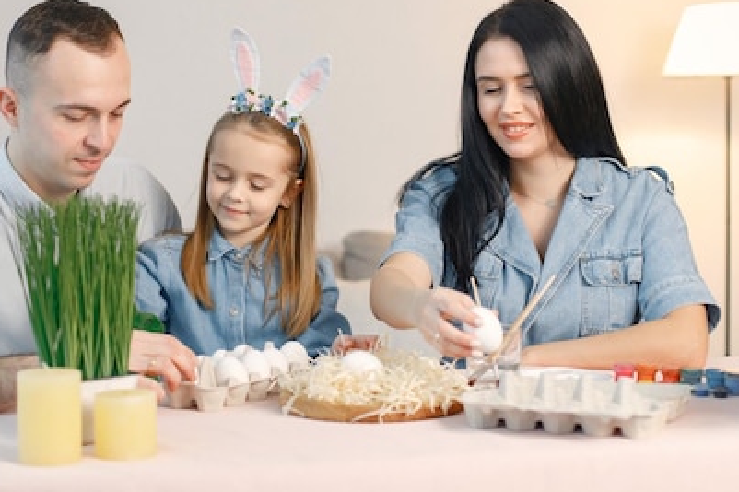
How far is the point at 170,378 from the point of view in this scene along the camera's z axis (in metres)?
1.80

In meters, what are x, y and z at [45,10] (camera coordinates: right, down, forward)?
(-0.49, -0.36, 2.10)

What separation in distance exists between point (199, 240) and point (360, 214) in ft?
7.74

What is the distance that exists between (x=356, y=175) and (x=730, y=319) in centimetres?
146

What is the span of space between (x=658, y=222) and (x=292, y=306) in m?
0.63

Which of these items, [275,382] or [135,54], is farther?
[135,54]

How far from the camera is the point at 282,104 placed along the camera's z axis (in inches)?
93.1

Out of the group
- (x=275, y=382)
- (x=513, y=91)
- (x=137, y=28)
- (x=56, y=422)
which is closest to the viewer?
(x=56, y=422)

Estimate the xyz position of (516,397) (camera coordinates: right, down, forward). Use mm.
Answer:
(180, 185, 1706)

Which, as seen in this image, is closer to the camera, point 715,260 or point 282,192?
point 282,192

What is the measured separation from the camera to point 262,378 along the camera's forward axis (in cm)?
191

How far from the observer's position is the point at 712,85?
4958mm

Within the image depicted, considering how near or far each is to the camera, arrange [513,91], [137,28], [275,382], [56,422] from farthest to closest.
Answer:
1. [137,28]
2. [513,91]
3. [275,382]
4. [56,422]

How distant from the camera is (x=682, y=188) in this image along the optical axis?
4.98 meters

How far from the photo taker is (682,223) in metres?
2.39

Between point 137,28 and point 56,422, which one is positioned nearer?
point 56,422

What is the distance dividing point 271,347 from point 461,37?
9.35 feet

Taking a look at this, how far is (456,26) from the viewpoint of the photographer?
468 cm

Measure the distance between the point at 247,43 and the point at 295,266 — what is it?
15.1 inches

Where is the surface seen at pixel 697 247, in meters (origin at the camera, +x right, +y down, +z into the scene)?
(1.18, 0.01, 5.01)

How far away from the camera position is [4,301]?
6.81 ft

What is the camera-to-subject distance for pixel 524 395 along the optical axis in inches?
67.2

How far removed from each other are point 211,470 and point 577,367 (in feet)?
2.56
